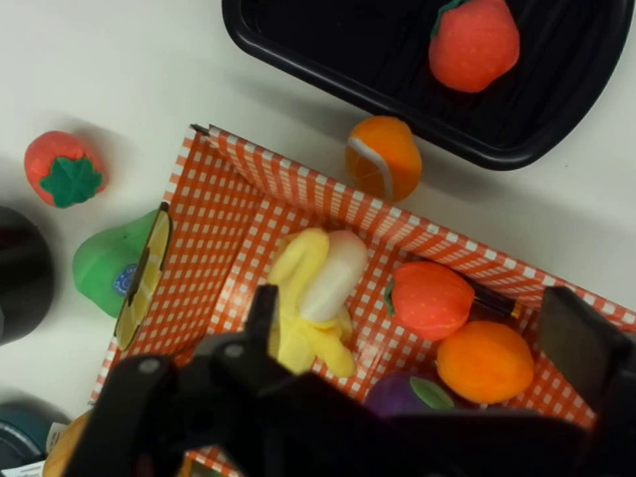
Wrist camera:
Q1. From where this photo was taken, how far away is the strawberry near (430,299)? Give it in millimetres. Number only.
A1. 298

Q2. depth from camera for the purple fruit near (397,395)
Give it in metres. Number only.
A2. 0.305

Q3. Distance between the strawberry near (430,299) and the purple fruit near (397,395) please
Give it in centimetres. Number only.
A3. 6.5

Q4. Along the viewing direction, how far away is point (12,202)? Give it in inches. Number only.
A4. 15.6

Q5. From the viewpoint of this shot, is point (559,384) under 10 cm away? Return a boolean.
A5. false

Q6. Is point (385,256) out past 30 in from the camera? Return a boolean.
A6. false

